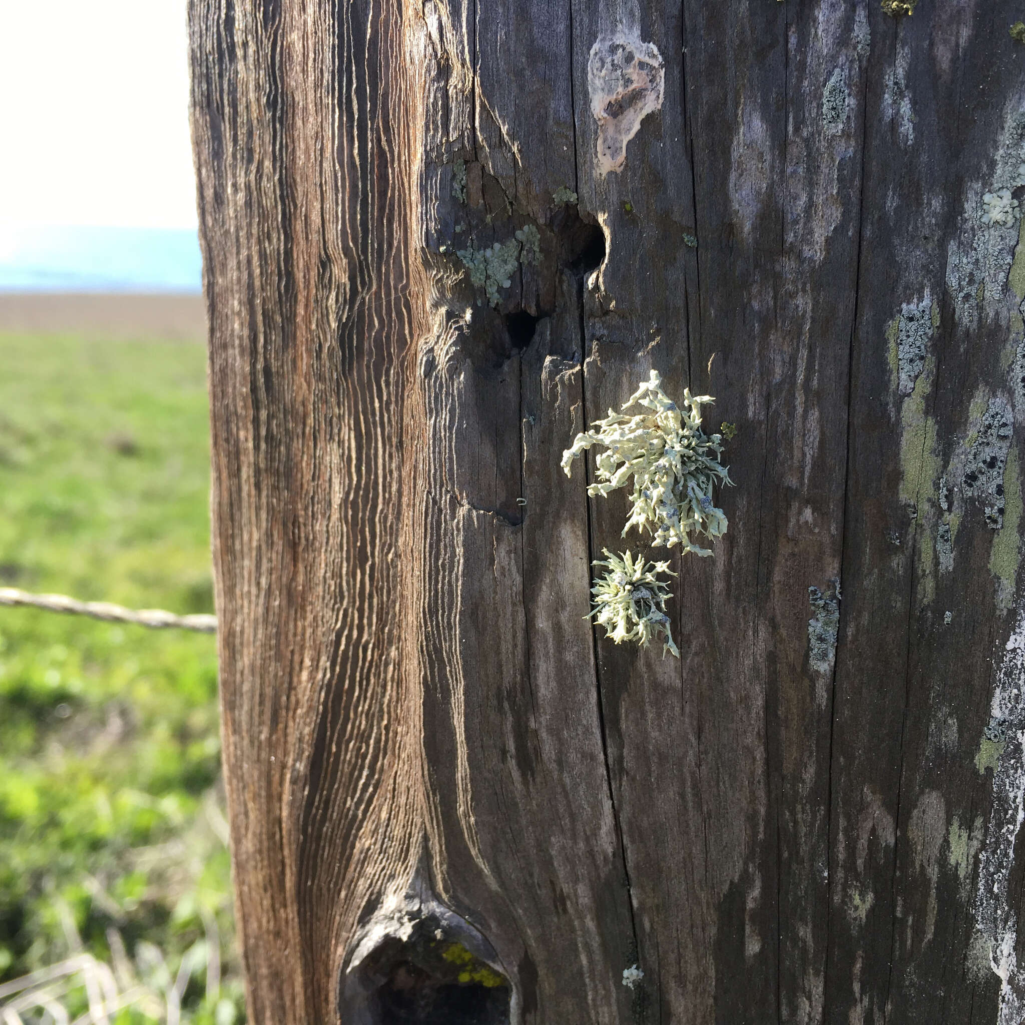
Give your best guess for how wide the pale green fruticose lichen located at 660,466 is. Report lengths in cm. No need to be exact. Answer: roughly 4 cm
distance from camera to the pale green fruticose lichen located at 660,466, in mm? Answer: roughly 273 mm
